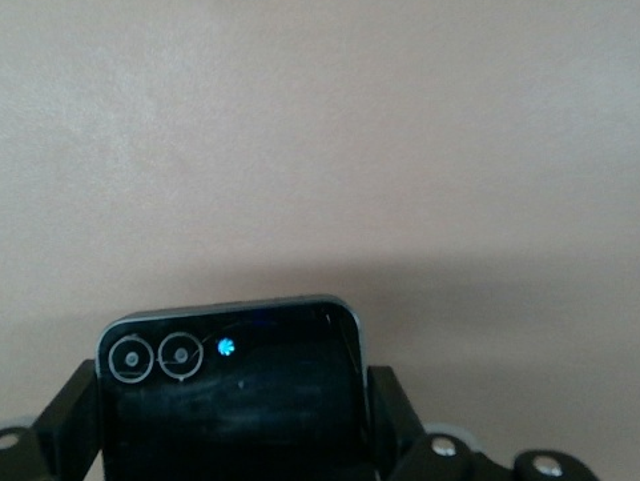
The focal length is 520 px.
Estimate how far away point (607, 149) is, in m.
0.224
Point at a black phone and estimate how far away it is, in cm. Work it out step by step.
Location: (230, 400)
Edges: (101, 421), (366, 400)
Size in pixels = sqrt((366 - 101)^2 + (421 - 400)^2) = 266 px
Actual size ≈ 7.3 cm
Distance from the camera = focal length * actual size / size in pixels = 520 * 7.3 / 266 = 14.3 cm
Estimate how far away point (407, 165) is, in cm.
22.1
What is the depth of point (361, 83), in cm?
22.0
